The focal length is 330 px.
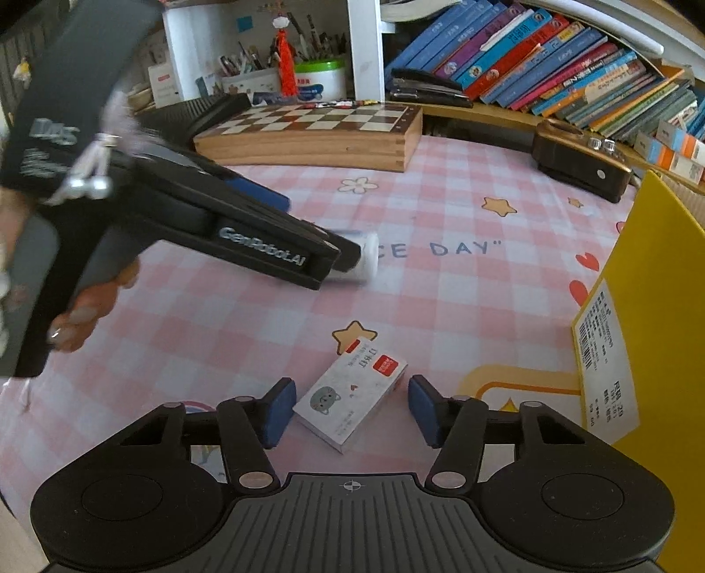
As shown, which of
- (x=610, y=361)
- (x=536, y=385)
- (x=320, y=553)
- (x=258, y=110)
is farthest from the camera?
(x=258, y=110)

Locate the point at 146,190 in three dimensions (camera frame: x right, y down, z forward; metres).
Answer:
(-0.061, -0.034, 0.078)

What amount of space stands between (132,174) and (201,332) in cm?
14.7

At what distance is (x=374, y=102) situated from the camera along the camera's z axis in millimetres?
395

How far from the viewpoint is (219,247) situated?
0.338 feet

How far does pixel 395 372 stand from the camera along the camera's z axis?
160mm

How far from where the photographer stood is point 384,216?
0.920 ft

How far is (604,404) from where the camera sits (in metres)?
0.124

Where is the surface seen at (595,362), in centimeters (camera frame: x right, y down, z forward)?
(13.3, 3.2, 14.5)

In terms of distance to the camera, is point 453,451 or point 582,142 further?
point 582,142

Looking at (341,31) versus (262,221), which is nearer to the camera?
(262,221)

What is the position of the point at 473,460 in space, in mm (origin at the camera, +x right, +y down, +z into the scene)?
(26, 33, 62)

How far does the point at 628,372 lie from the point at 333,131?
13.41 inches

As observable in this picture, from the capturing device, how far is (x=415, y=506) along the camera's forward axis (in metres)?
0.049

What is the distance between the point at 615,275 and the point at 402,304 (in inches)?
5.24

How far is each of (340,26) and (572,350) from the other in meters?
0.722

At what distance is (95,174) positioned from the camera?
6.5 centimetres

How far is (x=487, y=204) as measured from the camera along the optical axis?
0.951ft

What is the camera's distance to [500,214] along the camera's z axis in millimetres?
278

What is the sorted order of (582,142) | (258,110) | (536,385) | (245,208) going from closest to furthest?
(245,208) → (536,385) → (582,142) → (258,110)

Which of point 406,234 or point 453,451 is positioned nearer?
point 453,451

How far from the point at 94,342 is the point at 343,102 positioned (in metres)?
0.423

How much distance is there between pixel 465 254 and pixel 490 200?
0.324 ft
